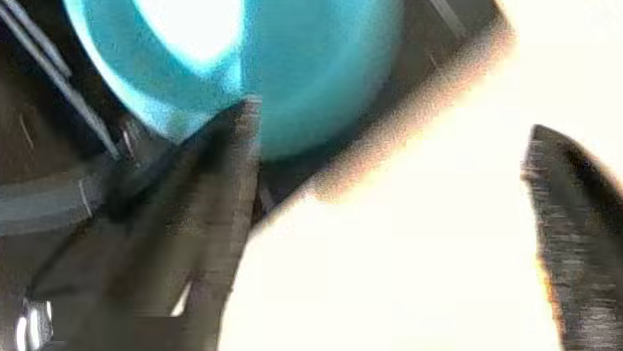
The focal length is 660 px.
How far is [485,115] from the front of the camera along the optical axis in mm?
324

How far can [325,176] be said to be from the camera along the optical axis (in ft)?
1.009

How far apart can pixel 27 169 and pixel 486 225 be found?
0.217m

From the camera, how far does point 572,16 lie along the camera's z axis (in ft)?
1.092

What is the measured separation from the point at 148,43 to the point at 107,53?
0.018m

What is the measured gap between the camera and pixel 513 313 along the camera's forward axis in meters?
0.336

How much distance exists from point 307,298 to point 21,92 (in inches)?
6.17

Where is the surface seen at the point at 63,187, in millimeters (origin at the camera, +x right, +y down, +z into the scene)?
(-107, 5, 286)

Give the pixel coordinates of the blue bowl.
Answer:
(231, 1)

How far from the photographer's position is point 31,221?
28.5 cm

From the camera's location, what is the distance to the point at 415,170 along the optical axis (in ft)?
1.041

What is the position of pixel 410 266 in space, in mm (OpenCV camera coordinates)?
(49, 44, 321)

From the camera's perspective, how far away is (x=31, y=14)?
0.920 ft

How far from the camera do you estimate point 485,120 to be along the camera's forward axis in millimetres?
324

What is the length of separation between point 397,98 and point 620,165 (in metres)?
0.130
